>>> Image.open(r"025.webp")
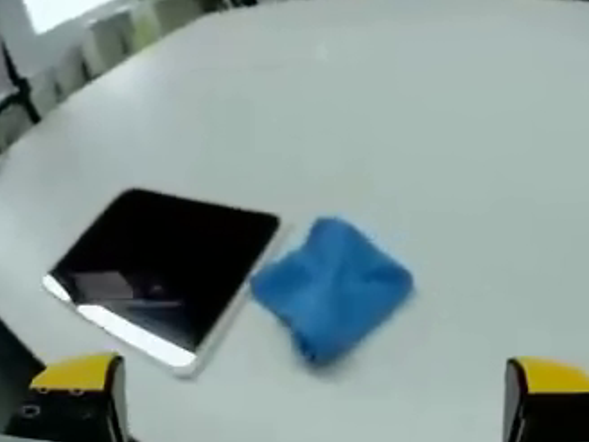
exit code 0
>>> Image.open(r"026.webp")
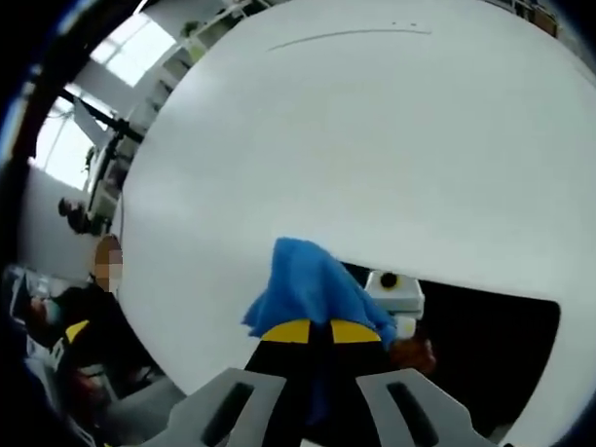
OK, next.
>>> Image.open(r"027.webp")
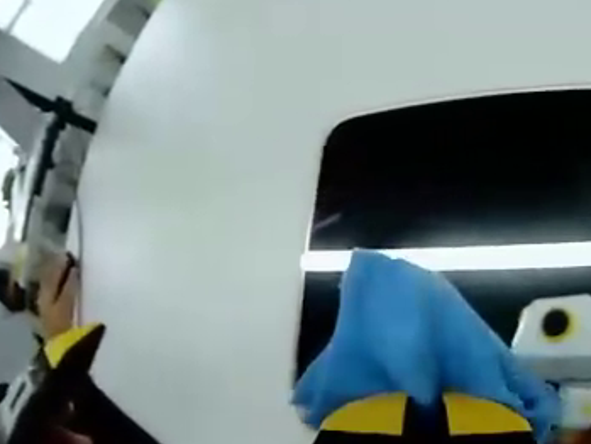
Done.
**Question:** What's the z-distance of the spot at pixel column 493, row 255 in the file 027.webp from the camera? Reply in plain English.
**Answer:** That's 11.8 cm.

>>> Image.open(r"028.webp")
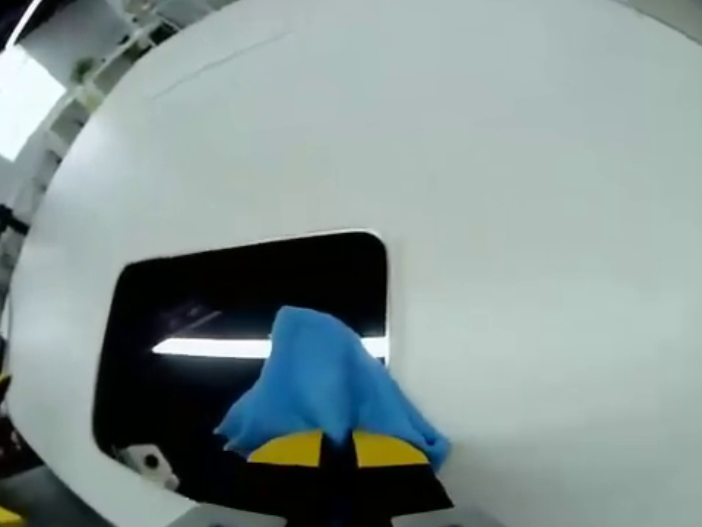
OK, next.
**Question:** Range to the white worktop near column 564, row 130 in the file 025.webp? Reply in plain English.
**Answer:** Approximately 34.0 cm.

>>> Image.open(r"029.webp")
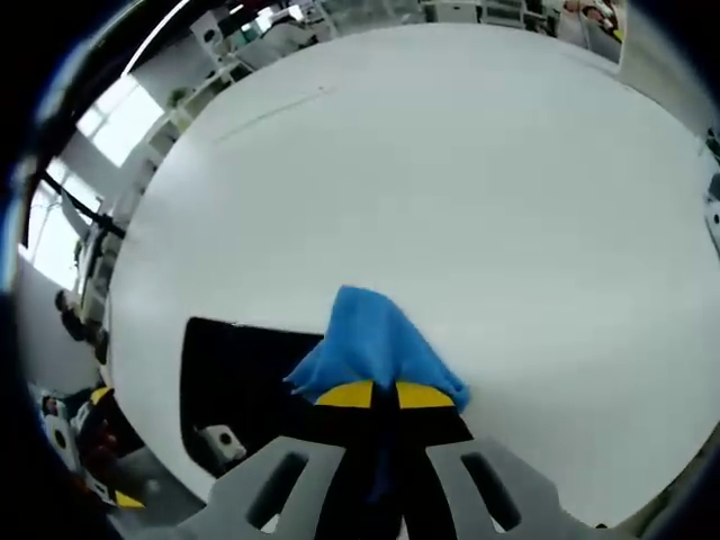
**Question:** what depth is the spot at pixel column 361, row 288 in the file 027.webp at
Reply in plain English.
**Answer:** Around 12.9 cm.

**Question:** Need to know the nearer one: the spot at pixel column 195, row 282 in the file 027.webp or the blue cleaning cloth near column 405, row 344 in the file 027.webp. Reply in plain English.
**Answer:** the blue cleaning cloth near column 405, row 344 in the file 027.webp

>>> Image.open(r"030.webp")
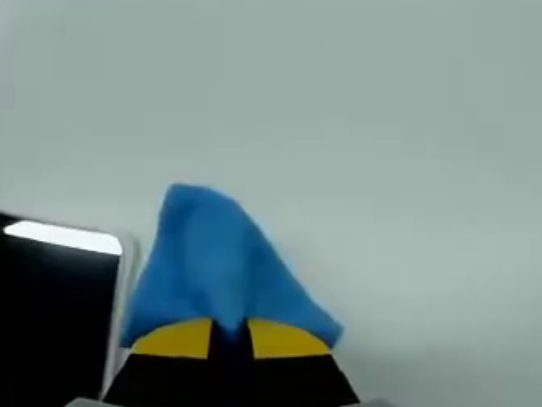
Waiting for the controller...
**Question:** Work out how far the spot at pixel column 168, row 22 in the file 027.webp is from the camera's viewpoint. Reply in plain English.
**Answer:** I'd say 56.9 cm.

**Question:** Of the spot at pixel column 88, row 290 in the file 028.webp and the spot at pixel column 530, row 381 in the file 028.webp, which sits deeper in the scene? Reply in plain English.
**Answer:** the spot at pixel column 88, row 290 in the file 028.webp

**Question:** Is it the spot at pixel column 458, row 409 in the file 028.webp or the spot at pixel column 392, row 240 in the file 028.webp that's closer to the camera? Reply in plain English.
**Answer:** The spot at pixel column 458, row 409 in the file 028.webp is closer.

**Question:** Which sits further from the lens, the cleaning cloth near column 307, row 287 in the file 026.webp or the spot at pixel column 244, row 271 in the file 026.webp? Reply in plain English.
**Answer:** Probably the spot at pixel column 244, row 271 in the file 026.webp.

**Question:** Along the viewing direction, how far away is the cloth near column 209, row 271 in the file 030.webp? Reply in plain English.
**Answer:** Around 11.8 cm.

